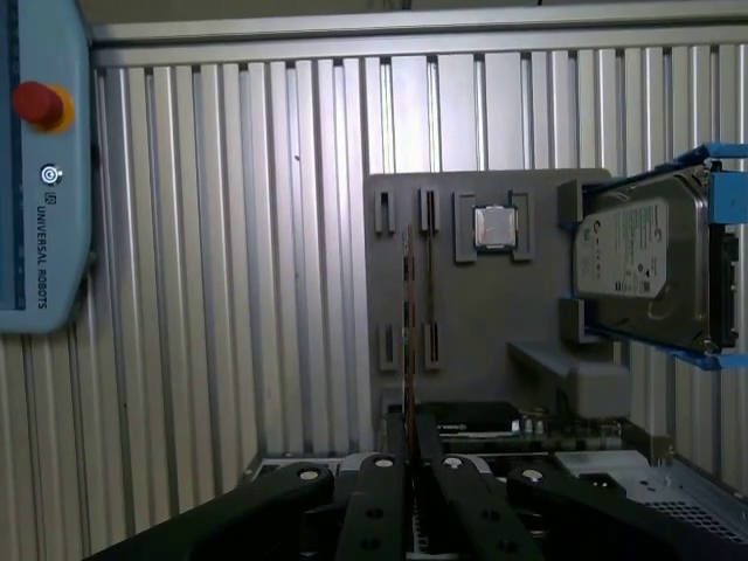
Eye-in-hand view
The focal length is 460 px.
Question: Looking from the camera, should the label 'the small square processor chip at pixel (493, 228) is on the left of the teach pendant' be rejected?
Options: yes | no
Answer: yes

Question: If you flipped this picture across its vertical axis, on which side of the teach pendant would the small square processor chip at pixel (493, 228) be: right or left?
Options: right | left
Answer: left

